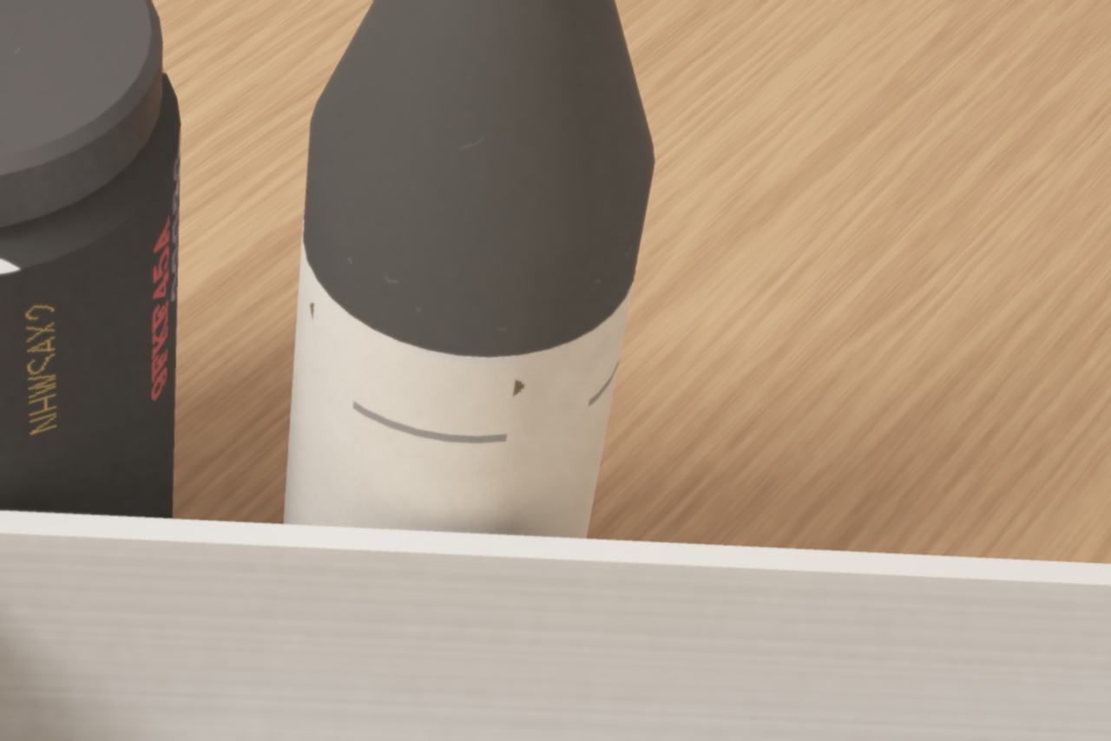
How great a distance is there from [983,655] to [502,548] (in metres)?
0.10

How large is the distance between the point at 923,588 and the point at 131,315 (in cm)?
15.2

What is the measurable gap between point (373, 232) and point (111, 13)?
6.3 centimetres

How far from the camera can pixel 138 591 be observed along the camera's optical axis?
465 millimetres

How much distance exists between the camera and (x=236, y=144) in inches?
25.74

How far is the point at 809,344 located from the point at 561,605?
171 mm

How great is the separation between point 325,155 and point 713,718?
5.49 inches

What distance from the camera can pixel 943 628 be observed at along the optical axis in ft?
1.58

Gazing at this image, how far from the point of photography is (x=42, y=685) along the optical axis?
482mm

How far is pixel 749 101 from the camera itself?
69.2cm

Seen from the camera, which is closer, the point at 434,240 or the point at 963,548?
the point at 434,240

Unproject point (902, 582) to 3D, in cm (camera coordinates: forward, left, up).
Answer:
(47.2, -6.3, -3.9)

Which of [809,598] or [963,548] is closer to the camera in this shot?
[809,598]

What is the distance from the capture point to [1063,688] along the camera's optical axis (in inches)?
19.50

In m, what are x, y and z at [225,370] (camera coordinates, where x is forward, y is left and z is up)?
(0.595, 0.076, 0.000)

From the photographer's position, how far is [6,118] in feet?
1.39

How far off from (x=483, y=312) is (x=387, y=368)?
0.02 metres

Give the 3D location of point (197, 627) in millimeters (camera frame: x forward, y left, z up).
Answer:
(472, 66, -47)

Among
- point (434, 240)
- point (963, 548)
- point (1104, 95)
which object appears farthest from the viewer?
point (1104, 95)

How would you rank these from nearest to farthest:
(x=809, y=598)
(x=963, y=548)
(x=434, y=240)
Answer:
(x=434, y=240)
(x=809, y=598)
(x=963, y=548)

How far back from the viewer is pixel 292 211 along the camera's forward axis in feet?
2.09

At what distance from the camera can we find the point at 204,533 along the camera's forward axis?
0.46m

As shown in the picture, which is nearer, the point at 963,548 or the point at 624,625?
the point at 624,625
